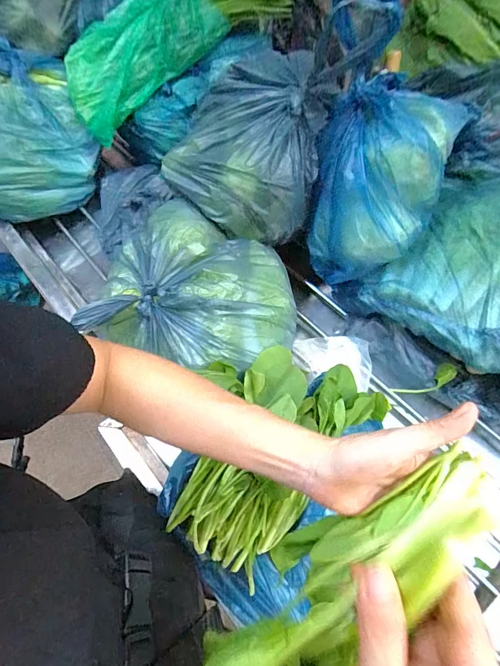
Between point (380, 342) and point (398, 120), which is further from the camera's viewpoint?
point (380, 342)

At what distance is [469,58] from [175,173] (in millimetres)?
587

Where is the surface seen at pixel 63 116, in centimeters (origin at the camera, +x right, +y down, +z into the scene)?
(-34.4, -39.4, 70.3)

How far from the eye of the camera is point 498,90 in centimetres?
68.4

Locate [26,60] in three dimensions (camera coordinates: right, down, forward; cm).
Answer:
(-39.8, -47.9, 67.9)

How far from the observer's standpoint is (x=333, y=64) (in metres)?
0.427

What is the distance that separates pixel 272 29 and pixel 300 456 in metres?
0.870

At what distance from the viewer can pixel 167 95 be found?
2.193 feet

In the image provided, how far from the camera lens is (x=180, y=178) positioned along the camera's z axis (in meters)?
0.515

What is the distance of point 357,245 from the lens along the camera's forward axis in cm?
50.4

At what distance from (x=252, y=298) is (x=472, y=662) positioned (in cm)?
36.7

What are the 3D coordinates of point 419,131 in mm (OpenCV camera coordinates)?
(181, -217, 441)

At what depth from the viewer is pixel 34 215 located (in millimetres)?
733

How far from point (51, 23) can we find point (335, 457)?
1.120m

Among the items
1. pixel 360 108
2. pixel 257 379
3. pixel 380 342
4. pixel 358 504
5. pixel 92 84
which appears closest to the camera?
pixel 358 504

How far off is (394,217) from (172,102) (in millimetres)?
448

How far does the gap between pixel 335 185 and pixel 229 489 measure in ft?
1.270

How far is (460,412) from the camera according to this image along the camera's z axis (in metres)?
0.254

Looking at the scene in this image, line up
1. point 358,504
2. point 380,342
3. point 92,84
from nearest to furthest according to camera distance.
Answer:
1. point 358,504
2. point 380,342
3. point 92,84

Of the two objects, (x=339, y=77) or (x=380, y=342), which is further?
(x=380, y=342)

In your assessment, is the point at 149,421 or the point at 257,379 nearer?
the point at 149,421

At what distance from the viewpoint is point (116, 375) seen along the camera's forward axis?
320 millimetres

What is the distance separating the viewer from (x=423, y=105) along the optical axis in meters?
0.462
